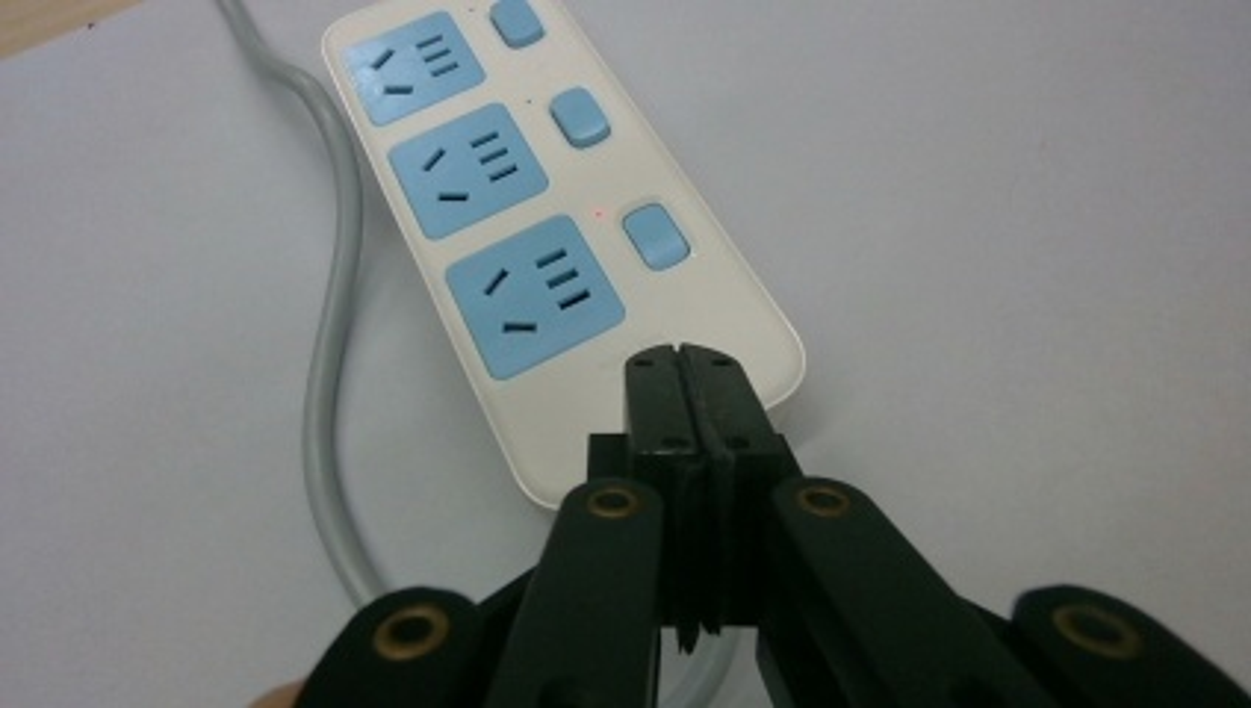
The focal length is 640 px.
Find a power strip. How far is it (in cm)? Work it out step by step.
Pixel: (585, 266)
Edge pixels: (426, 273), (670, 160)
Span in the image = sqrt((670 - 426)^2 + (273 - 160)^2) = 269 px
Real span ≈ 6.8 cm
Depth = focal length * real span / span in the image = 640 * 6.8 / 269 = 16.2 cm
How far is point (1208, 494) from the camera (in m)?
0.15
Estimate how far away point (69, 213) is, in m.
0.21
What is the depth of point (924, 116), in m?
0.20
